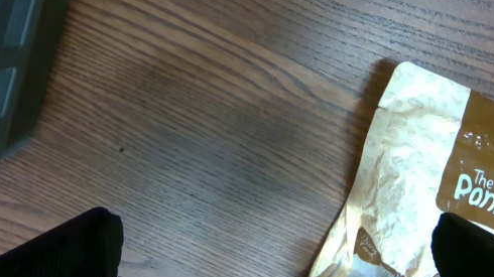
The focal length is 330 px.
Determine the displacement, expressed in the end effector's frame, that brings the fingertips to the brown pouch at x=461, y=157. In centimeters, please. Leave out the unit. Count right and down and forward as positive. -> +10.0, +2.6, +7.4
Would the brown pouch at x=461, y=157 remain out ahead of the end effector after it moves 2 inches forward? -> yes
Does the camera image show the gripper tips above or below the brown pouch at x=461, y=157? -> below
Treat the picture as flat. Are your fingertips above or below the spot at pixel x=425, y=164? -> below
